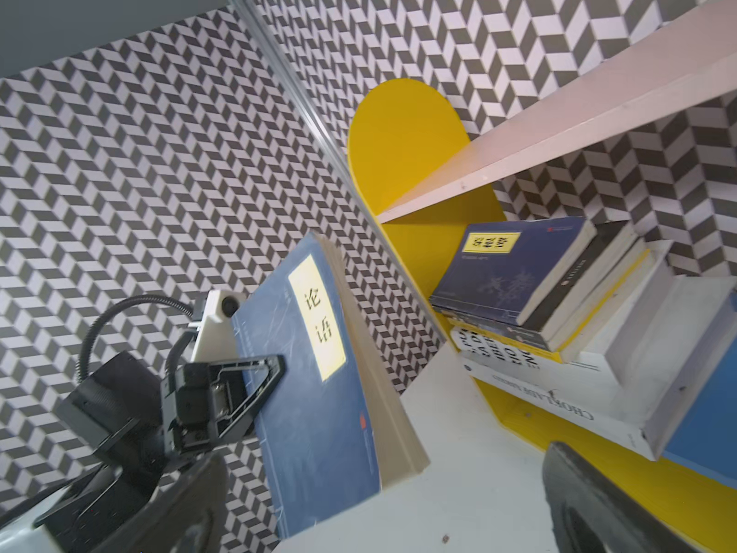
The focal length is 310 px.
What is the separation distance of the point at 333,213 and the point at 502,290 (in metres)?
0.541

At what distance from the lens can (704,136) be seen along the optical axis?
341 mm

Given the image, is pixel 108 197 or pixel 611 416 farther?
pixel 108 197

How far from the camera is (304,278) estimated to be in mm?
244

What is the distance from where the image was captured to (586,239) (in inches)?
13.91

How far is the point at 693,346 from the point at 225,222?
75.6cm

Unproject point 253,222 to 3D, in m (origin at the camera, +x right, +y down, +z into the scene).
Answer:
(-0.273, -0.118, 0.717)

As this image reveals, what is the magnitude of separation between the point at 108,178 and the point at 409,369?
0.830 metres

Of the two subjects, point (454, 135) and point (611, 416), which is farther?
point (454, 135)

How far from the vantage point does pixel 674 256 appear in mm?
425

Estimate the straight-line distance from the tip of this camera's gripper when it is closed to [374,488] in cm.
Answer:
8.6

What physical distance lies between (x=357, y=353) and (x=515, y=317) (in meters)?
0.213

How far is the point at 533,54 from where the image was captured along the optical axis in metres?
0.405

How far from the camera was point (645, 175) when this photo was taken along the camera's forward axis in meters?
0.399

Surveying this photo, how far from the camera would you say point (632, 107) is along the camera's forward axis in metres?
0.175

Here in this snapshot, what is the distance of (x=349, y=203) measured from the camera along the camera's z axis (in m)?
0.845

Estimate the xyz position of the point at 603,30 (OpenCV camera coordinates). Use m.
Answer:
(0.246, -0.242, 0.347)

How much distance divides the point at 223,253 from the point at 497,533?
0.671 m

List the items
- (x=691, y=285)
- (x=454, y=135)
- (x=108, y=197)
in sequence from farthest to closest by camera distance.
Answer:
(x=108, y=197) > (x=454, y=135) > (x=691, y=285)

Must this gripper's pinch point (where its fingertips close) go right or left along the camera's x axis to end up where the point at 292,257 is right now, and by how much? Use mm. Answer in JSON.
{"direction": "left", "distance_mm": 59}

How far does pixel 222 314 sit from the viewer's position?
301mm

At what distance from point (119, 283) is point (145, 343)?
4.87 inches

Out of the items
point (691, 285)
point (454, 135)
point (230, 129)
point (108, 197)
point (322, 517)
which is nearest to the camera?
point (322, 517)

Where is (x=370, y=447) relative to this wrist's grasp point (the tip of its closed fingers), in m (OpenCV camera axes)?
(0.006, 0.038, 0.080)

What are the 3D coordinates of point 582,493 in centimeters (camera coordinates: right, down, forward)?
(5.1, 4.8, 7.6)

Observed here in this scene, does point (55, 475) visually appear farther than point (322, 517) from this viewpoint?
Yes

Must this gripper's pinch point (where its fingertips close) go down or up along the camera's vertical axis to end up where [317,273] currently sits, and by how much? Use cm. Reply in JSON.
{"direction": "up", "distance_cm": 5.4}
